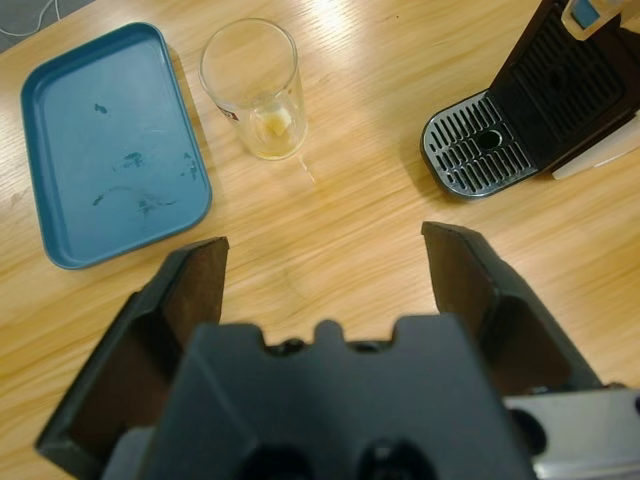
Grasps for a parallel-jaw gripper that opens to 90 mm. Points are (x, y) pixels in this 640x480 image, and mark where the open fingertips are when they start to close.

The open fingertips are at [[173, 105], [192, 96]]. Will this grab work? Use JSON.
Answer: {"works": true}

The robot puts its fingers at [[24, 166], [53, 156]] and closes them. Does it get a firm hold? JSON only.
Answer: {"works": true}

